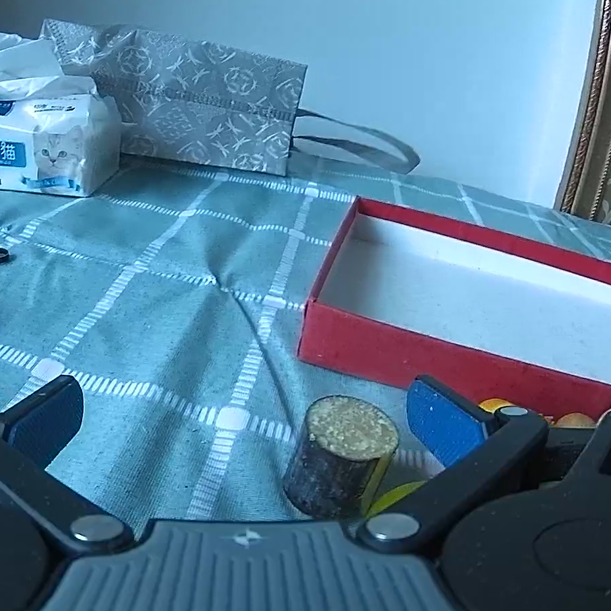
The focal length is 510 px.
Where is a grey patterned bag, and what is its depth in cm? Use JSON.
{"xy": [198, 108], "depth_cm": 49.1}
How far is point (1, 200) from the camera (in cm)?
37.3
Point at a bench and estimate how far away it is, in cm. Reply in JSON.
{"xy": [131, 296], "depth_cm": 27.5}
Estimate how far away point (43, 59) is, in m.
0.367
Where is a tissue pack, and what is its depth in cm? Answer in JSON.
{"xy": [37, 141], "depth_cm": 37.0}
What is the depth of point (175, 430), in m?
0.191
